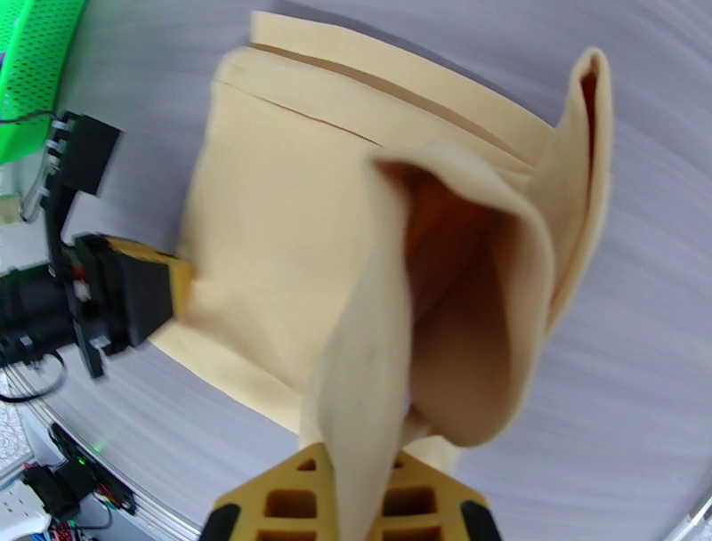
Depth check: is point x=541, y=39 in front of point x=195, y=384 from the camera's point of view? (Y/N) Y.
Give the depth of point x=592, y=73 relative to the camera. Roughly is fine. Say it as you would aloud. Sixteen centimetres.
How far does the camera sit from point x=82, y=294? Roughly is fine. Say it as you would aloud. Sixteen centimetres.
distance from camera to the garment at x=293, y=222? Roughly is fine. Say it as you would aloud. Twenty-three centimetres.
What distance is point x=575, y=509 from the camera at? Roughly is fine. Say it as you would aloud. Twenty-two centimetres.
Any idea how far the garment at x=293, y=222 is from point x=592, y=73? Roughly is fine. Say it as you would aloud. Twenty-one centimetres.
